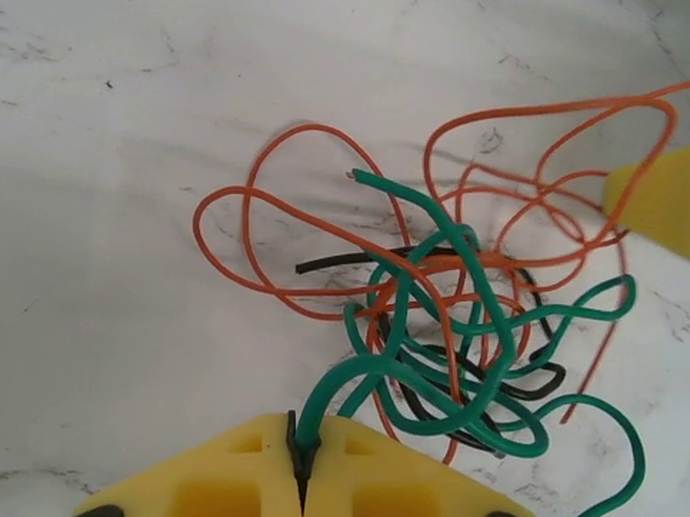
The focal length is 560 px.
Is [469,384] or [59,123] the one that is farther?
[469,384]

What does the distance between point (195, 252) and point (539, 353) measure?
0.125 meters

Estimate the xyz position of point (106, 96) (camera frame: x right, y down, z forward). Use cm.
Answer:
(-6.9, -4.7, 15.7)

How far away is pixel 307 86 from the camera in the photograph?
7.31 inches

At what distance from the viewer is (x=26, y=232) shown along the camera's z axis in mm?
141

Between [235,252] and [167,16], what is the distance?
7.6 centimetres

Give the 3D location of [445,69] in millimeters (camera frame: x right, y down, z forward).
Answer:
(37, -70, 212)

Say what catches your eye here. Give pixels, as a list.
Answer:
- green wire [492,302]
- black wire [336,262]

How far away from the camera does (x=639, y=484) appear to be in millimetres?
210

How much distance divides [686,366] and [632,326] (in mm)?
32

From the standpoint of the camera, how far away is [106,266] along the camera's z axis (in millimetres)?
148

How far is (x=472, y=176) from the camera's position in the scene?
0.207 metres

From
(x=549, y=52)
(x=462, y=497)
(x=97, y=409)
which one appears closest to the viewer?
(x=462, y=497)

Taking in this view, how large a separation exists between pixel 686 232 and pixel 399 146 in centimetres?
8.9

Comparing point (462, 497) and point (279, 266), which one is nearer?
point (462, 497)

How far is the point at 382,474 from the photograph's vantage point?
0.238ft

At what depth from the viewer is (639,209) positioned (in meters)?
0.176

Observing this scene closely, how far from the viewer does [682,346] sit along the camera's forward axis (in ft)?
0.775
